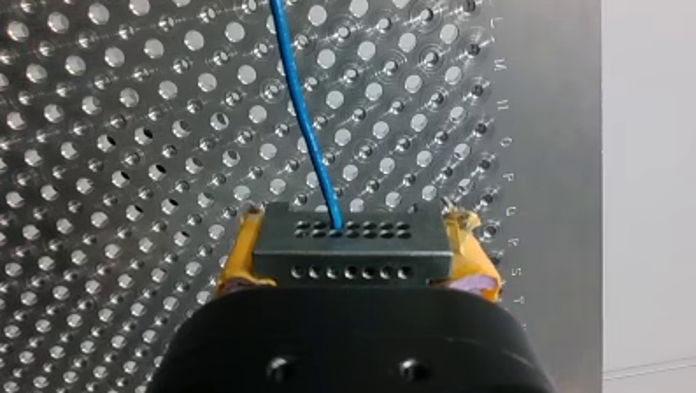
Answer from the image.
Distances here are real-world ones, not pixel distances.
Q1. Calculate the distance from the spot at x=411, y=6 to the spot at x=633, y=165.
A1. 93 cm

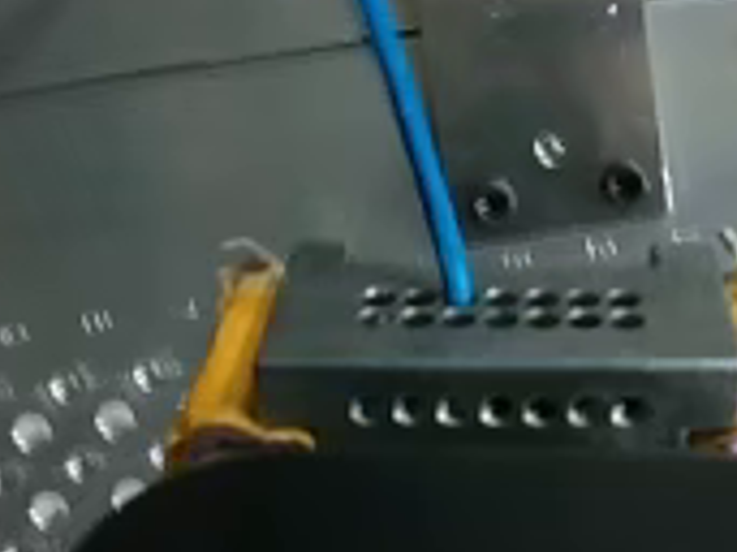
Q2. Calculate the distance from the spot at x=174, y=239 to the spot at x=260, y=161.
A2. 3 cm

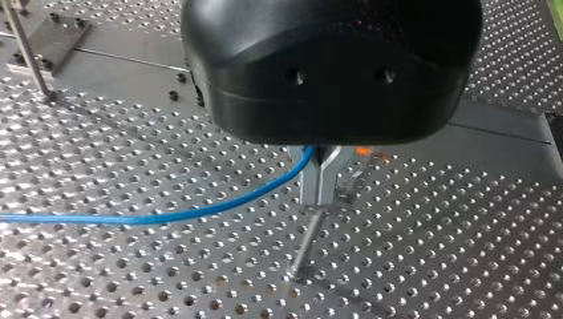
Q3. Calculate the distance from the spot at x=117, y=67 to the post at x=304, y=250.
A3. 31 cm

